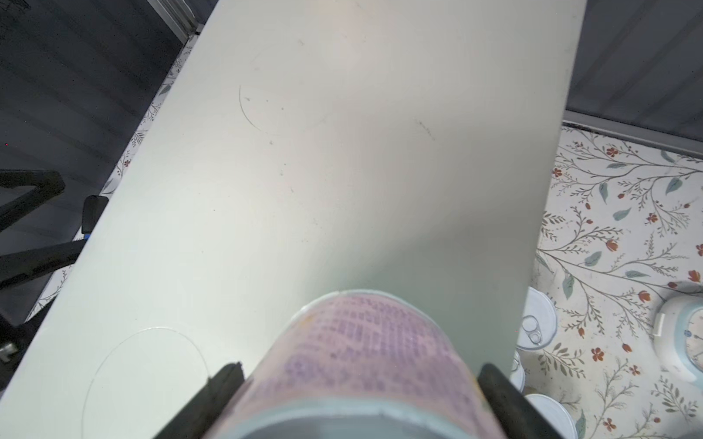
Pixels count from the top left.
**distance camera pixel x=496, y=341
Use inches. Number only.**
4.5

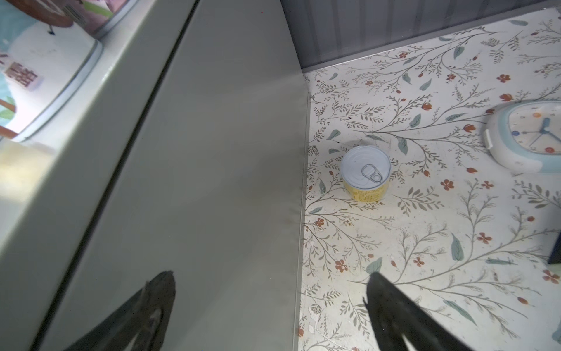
**distance camera pixel x=117, y=198
Use inches. Number only.**
3.7

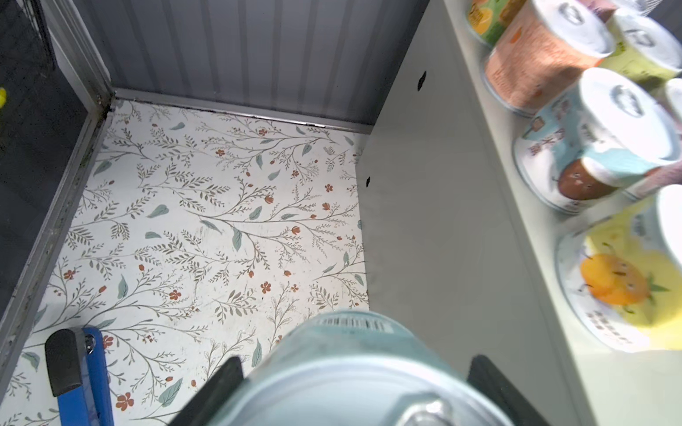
**distance camera pixel x=565, y=369
Use inches. Number only.**
6.6

